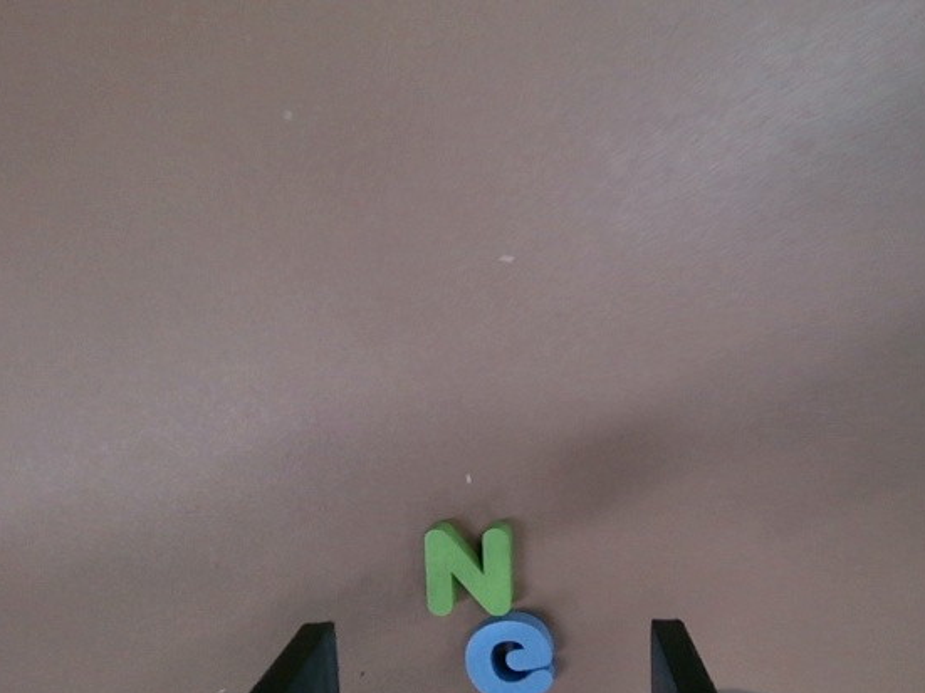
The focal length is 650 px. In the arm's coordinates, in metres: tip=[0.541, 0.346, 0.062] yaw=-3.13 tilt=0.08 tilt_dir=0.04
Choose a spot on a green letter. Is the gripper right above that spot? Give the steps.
Green letter: pixel (452, 562)
Going straight down, the gripper lands at: (517, 557)
Offset right in the image ≈ -0.023 m
Offset up in the image ≈ -0.002 m
Image right, in the arm's axes = (cos(yaw), sin(yaw)) = (cos(-3.13), sin(-3.13)) = (-1.000, -0.012)
Image up, in the arm's axes = (-sin(yaw), cos(yaw)) = (0.012, -1.000)
Move = offset right × image right + offset up × image up = -0.023 × (-1.000, -0.012) + (-0.002) × (0.012, -1.000) = (0.023, 0.002) m
New position = tip + move = (0.541, 0.346) + (0.023, 0.002) = (0.564, 0.348) m
Distance to move = √(0.023² + 0.002²) = 0.023 m
Lined up (within 0.02 m)? 0.023 ≥ 0.02, so no
